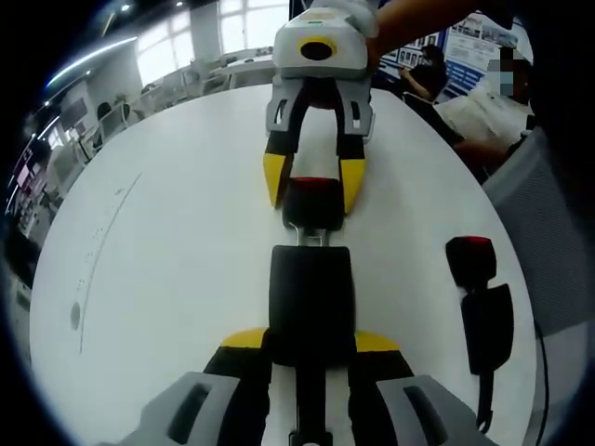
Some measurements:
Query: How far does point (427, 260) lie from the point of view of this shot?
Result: It's roughly 0.152 m from the lens.
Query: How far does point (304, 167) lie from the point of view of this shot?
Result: It's roughly 0.216 m from the lens.
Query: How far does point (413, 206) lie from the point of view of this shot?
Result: It's roughly 0.187 m from the lens.
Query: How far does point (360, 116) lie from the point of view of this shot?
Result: It's roughly 0.145 m from the lens.
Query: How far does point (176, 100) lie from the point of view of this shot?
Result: It's roughly 2.129 m from the lens.
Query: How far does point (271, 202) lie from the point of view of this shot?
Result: It's roughly 0.178 m from the lens.
